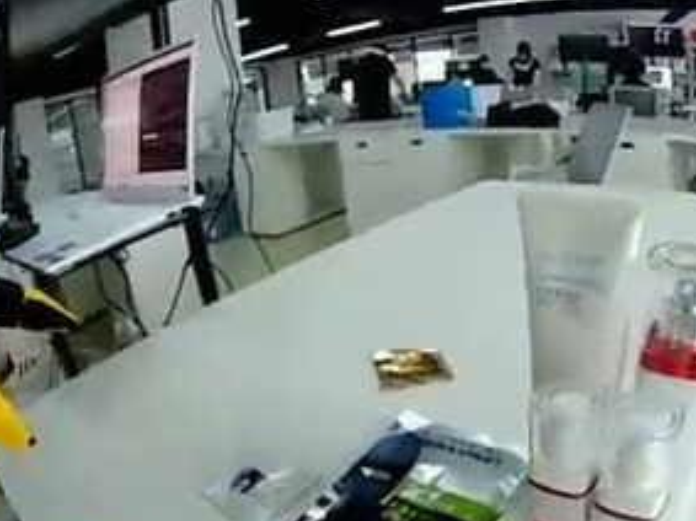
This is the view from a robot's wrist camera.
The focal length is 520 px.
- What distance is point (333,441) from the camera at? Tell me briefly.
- The range from the camera to point (333,441) is 37.8 centimetres.
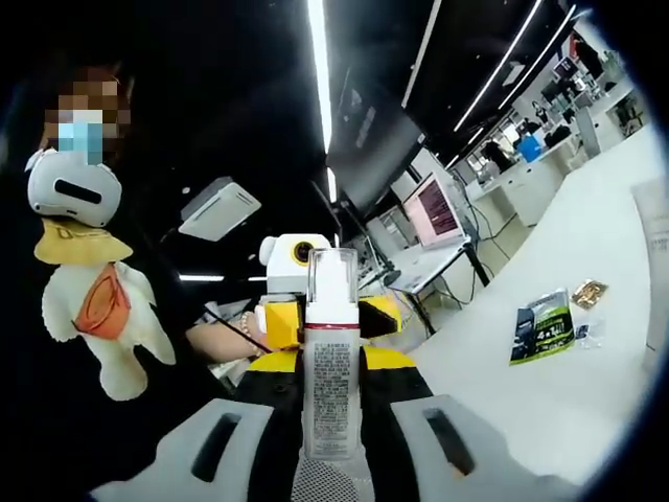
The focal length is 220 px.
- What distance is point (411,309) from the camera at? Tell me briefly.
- The range from the camera to point (411,309) is 181.7 centimetres.
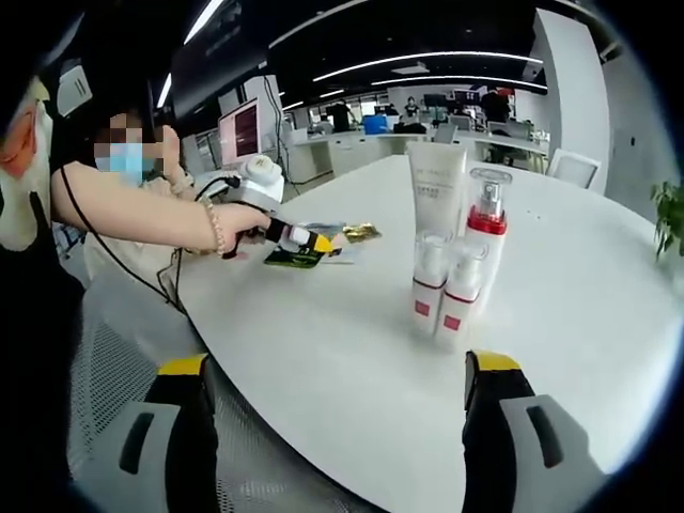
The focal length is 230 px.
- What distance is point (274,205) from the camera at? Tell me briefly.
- The range from the camera to point (274,205) is 31.8 centimetres.
